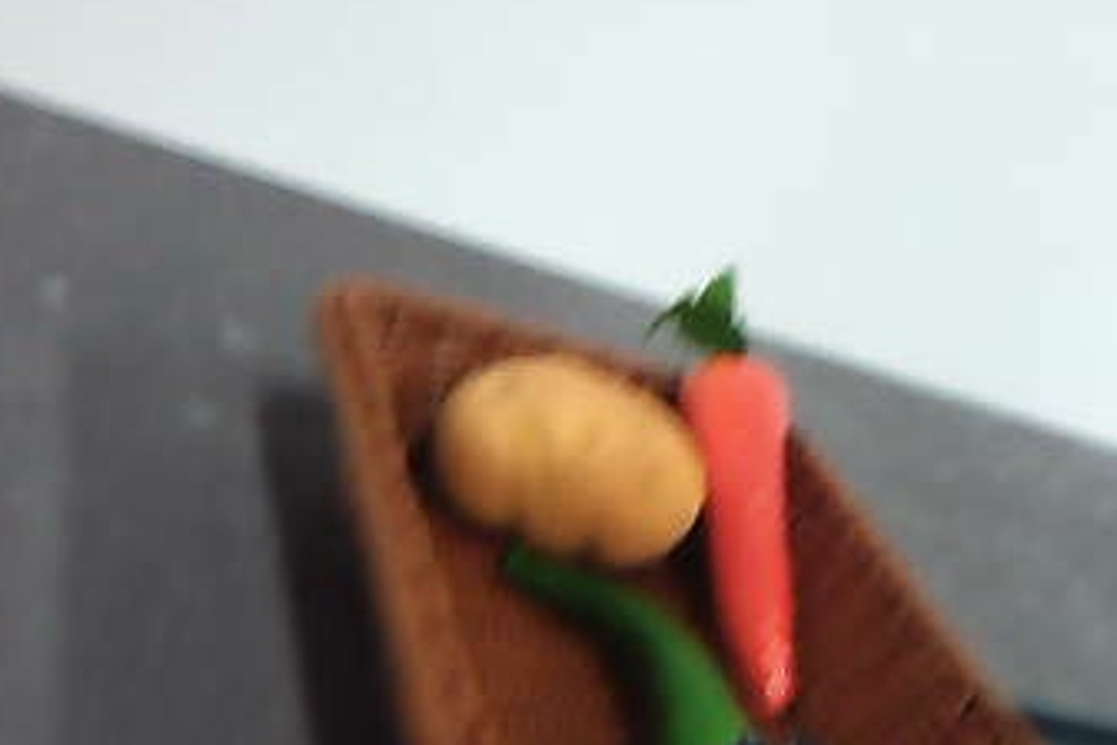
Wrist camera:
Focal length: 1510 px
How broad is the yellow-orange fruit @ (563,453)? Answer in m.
0.07m

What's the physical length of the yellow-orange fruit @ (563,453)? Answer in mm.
93mm

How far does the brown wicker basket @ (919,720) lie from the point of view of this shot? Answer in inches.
18in

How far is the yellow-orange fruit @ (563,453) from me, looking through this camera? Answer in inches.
19in

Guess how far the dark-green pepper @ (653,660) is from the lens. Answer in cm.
44cm

